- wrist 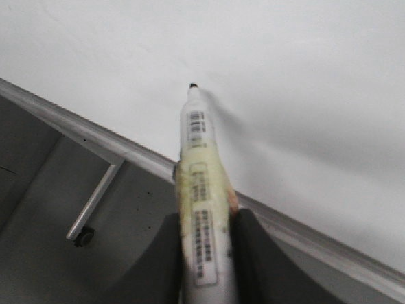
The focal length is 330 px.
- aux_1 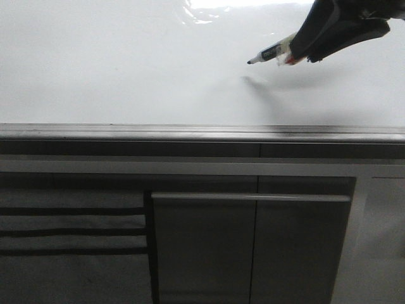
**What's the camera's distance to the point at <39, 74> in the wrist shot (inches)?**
~10.9 in

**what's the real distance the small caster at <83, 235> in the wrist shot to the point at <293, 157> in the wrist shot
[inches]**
~43.1 in

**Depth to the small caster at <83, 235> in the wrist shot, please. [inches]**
~44.9 in

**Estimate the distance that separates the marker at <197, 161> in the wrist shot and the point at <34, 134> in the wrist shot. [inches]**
~48.6 in

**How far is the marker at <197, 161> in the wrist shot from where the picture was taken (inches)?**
~4.6 in

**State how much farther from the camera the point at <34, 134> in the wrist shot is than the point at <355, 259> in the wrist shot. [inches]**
~39.8 in

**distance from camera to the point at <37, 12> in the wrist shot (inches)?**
~9.2 in

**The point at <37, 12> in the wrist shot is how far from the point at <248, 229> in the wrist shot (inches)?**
~8.6 in

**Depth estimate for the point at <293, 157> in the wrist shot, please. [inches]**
~7.1 in

